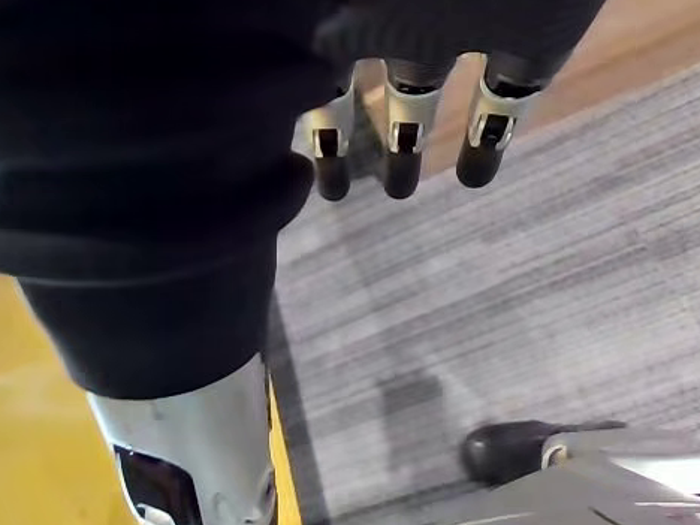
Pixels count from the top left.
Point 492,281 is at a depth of 60 cm.
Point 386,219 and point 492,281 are 18 cm apart.
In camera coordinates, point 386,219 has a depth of 68 cm.
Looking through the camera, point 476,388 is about 57 cm away.
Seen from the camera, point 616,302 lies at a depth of 55 cm.
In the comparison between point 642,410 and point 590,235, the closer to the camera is point 642,410.
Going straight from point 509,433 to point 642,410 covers 14 cm.
